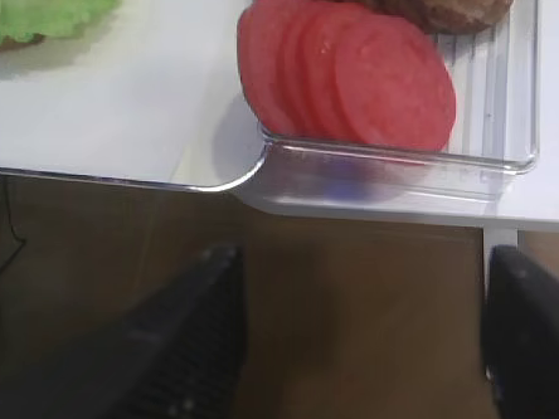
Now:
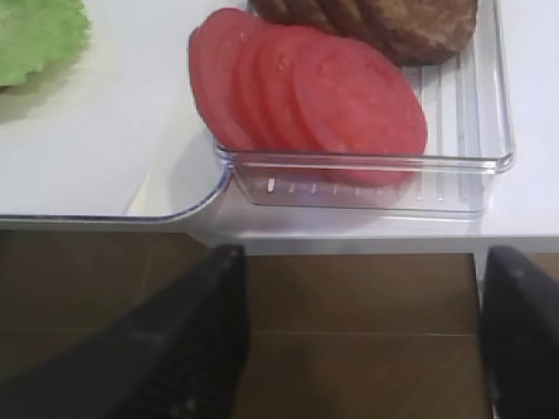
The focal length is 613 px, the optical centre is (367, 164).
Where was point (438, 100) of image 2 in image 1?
[470, 73]
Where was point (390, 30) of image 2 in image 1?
[430, 8]
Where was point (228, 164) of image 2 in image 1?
[269, 141]
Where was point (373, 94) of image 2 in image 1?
[408, 74]
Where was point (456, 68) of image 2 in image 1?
[490, 40]
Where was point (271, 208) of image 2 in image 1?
[306, 175]
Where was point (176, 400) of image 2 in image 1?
on the gripper
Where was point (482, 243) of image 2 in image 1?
[496, 224]
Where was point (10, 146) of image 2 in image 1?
[60, 94]
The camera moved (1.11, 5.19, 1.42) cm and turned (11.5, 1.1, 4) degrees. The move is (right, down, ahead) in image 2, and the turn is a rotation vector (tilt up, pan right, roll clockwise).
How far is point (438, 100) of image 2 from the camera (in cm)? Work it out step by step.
In image 1: (470, 73)
Lens distortion: small
With the camera's turn undone = (470, 73) rotated by (-11.5, -1.1, -4) degrees = (455, 190)
Disparity in y = 190 - 100 = 90 px
Pixels from centre = 190 - 164 = 26 px
Depth = (focal length * move down - pixels from centre * move ahead) / disparity = (613 * 5.19 - 26 * 1.42) / 90 = (3181.47 - 36.92) / 90 = 3144.55 / 90 = 34.9 cm
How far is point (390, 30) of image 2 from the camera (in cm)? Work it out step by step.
In image 1: (430, 8)
Lens distortion: small
With the camera's turn undone = (430, 8) rotated by (-11.5, -1.1, -4) degrees = (410, 131)
Disparity in y = 131 - 30 = 101 px
Pixels from centre = 131 - 164 = -33 px
Depth = (focal length * move down - pixels from centre * move ahead) / disparity = (613 * 5.19 - (-33) * 1.42) / 101 = (3181.47 - (-46.86)) / 101 = 3228.33 / 101 = 32.0 cm
